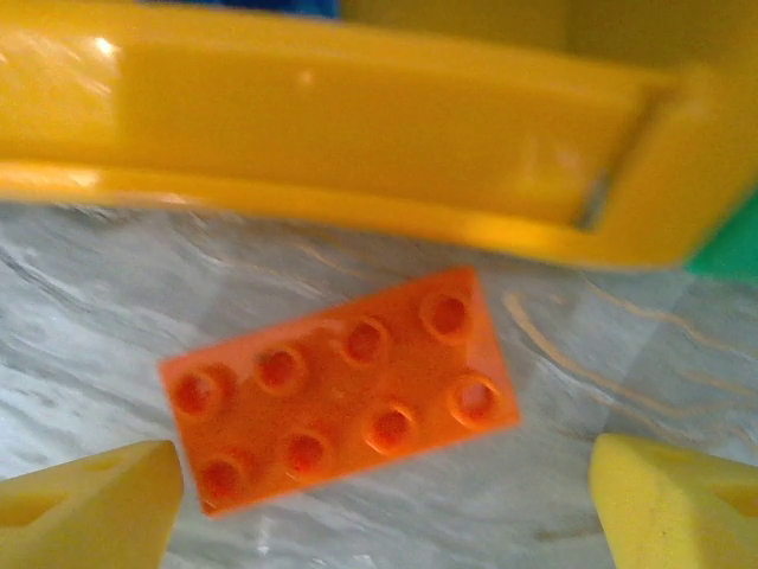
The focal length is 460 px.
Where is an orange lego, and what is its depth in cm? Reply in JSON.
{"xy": [387, 376], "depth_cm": 9.1}
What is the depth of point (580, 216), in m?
0.061
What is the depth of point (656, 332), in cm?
9.6
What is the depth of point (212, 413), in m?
0.088
